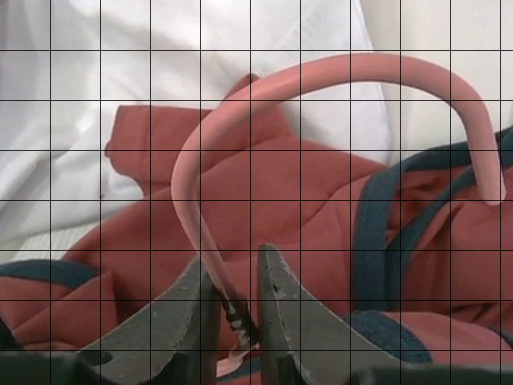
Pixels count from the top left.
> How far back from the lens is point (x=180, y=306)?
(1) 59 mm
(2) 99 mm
(2) 99 mm
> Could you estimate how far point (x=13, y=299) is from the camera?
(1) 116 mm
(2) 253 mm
(2) 253 mm
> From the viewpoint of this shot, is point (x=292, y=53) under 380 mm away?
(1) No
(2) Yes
(2) Yes
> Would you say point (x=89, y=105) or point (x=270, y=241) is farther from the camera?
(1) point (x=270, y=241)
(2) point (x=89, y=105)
(2) point (x=89, y=105)
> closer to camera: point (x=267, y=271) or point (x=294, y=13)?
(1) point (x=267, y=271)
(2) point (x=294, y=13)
(1) point (x=267, y=271)
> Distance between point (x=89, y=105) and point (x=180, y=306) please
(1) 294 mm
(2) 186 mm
(1) 294 mm
